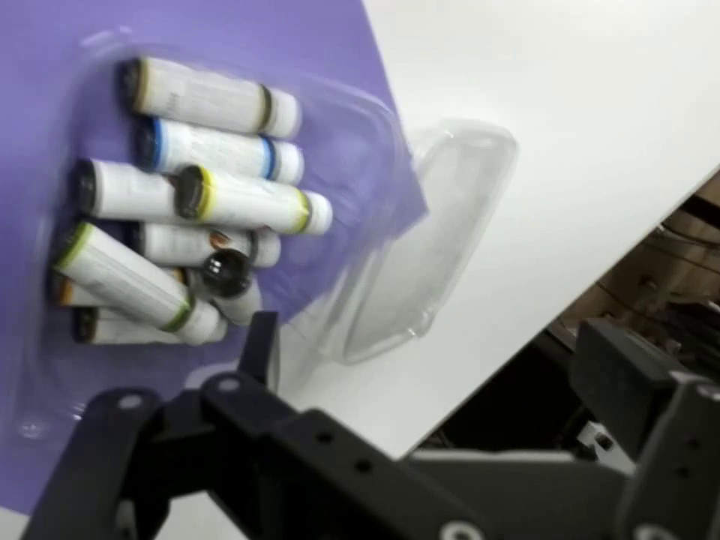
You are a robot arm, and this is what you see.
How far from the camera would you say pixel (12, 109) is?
Pixel (12, 109) sits 21.0 centimetres from the camera.
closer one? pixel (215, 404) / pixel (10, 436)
Of the two, pixel (215, 404) and pixel (10, 436), the one nearest the camera is pixel (215, 404).
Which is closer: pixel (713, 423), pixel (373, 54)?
Of pixel (713, 423) and pixel (373, 54), nearest the camera position is pixel (713, 423).
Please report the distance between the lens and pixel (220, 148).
The scene depth at pixel (220, 148) is 24.0 centimetres.
